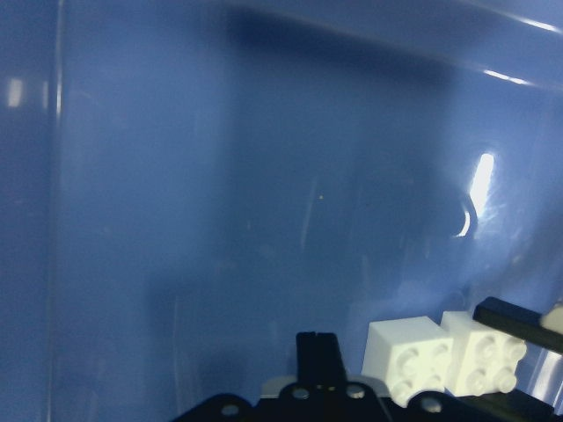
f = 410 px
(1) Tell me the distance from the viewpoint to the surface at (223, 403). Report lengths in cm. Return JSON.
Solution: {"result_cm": 10.6}
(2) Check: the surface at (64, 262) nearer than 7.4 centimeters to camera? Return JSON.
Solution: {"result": false}
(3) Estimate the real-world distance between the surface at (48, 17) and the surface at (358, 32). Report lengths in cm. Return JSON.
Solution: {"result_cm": 10.0}
